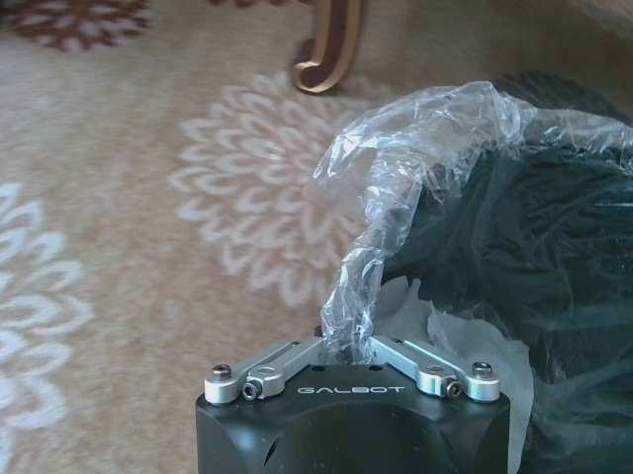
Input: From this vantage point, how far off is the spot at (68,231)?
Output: 47.1cm.
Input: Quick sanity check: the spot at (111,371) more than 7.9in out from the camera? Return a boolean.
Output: True
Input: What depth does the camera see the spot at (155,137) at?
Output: 55.7cm.
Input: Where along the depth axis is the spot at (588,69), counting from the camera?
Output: 85.4cm.
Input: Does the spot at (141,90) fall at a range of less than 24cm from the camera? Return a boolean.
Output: False
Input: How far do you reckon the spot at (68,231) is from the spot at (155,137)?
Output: 17.7cm.
